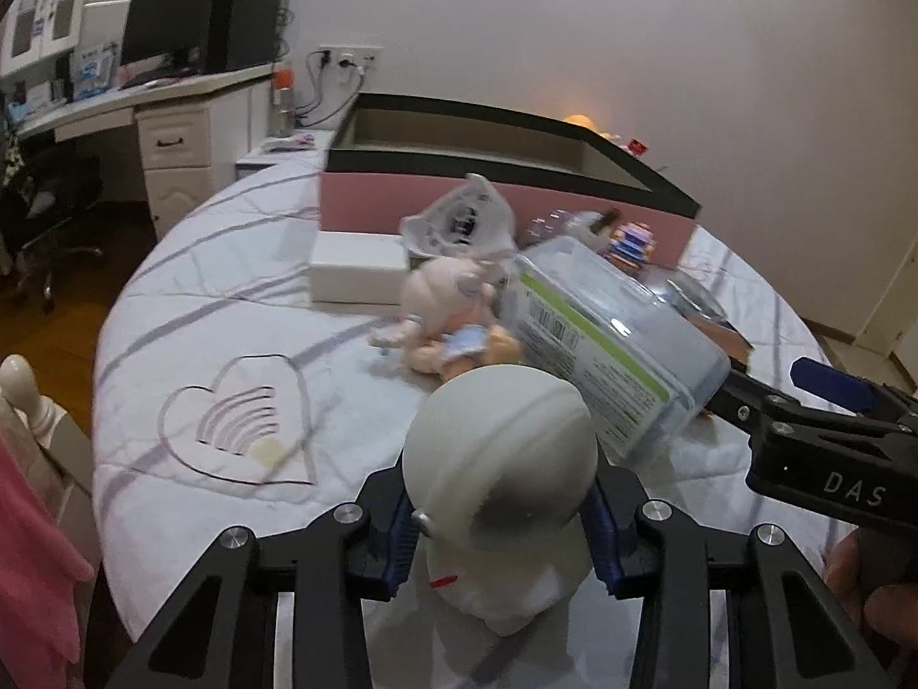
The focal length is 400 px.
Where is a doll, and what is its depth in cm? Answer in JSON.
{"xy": [448, 334], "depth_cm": 16.3}
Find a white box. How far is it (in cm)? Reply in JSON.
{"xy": [355, 267], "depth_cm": 18.0}
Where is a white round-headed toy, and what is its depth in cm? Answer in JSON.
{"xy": [501, 447], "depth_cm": 7.4}
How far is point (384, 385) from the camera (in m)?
0.153
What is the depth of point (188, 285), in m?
0.164
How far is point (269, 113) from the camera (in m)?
1.085
